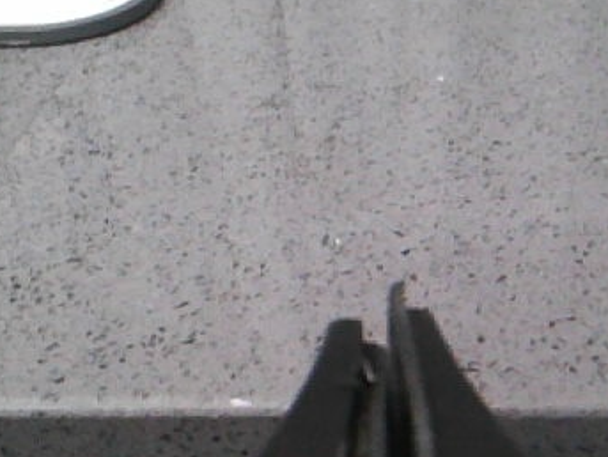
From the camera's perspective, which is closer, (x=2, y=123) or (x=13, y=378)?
(x=13, y=378)

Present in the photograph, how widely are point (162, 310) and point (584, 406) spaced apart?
108mm

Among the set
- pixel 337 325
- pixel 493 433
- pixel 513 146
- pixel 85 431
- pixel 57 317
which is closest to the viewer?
pixel 493 433

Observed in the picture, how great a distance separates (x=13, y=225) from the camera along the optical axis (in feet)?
0.887

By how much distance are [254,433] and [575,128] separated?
0.158 metres

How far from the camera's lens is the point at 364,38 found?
0.367 metres

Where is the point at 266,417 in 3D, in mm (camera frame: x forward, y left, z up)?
(204, 8, -42)

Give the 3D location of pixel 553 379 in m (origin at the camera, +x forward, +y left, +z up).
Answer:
(0.203, -0.058, -0.035)

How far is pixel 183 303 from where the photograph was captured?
236mm

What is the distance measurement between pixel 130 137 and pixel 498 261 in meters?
0.141

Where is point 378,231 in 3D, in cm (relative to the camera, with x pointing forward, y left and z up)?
(25.4, -2.2, -0.1)

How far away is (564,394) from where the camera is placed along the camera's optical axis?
7.88 inches

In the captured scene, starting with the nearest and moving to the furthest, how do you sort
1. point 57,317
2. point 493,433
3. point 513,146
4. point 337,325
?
point 493,433 < point 337,325 < point 57,317 < point 513,146

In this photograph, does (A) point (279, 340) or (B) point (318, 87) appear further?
(B) point (318, 87)

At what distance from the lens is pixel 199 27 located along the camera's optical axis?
1.271 feet

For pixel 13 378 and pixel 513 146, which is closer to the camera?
pixel 13 378

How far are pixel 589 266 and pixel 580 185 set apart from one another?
40mm

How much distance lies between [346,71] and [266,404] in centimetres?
17.2

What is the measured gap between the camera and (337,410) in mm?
90

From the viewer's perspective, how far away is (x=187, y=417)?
206 mm

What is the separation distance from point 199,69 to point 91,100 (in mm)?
44

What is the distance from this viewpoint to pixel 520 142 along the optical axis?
0.289m

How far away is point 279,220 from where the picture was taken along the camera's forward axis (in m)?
0.263
